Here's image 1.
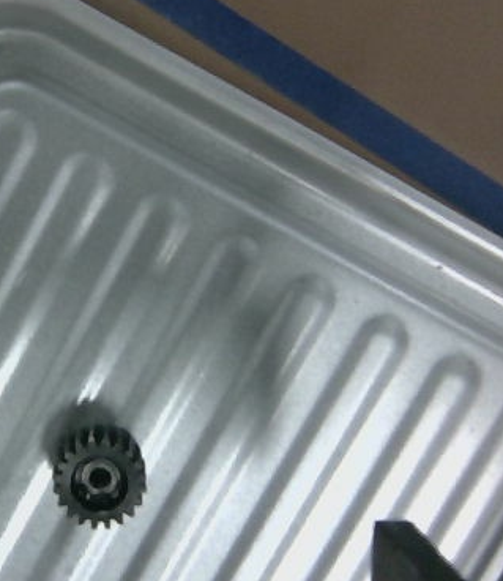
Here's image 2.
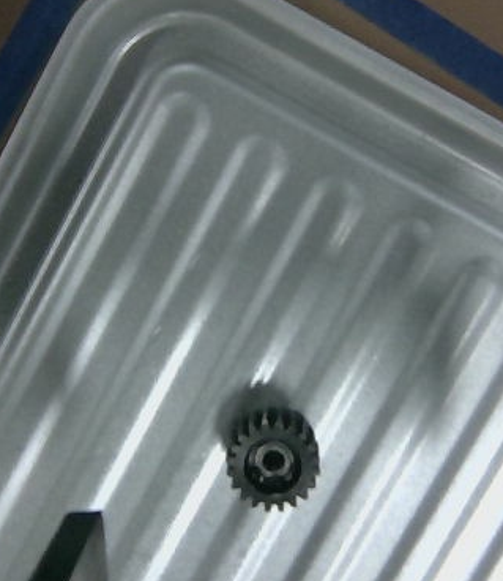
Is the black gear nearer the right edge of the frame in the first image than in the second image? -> no
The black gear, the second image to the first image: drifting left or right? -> left
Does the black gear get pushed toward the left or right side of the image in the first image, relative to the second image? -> left
